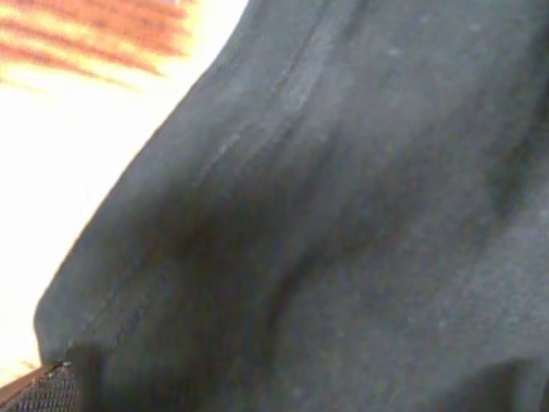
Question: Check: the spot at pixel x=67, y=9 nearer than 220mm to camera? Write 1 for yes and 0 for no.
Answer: 1

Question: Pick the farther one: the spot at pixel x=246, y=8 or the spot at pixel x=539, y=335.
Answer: the spot at pixel x=246, y=8

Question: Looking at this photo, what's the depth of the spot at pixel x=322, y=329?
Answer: about 116mm

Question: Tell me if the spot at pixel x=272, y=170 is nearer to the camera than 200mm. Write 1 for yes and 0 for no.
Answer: 1

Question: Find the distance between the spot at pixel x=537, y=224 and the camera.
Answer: about 113mm

